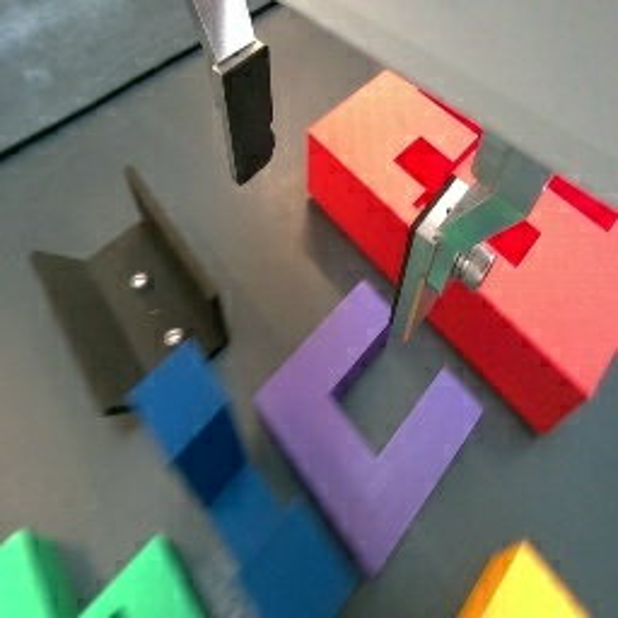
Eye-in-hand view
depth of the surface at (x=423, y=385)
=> The surface at (x=423, y=385) is at a depth of 26.6 centimetres.
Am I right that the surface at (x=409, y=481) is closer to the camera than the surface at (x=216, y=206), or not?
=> Yes.
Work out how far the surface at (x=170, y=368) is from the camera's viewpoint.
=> Looking through the camera, the surface at (x=170, y=368) is about 16.0 centimetres away.
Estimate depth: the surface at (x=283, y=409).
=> The surface at (x=283, y=409) is at a depth of 22.6 centimetres.
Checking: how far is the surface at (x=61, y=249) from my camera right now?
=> The image puts the surface at (x=61, y=249) at a depth of 31.5 centimetres.
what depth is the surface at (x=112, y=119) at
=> The image puts the surface at (x=112, y=119) at a depth of 38.6 centimetres.
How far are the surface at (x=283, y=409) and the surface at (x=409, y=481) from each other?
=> The distance separating the surface at (x=283, y=409) and the surface at (x=409, y=481) is roughly 7.8 centimetres.
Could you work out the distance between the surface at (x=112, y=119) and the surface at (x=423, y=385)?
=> The actual distance between the surface at (x=112, y=119) and the surface at (x=423, y=385) is close to 35.9 centimetres.
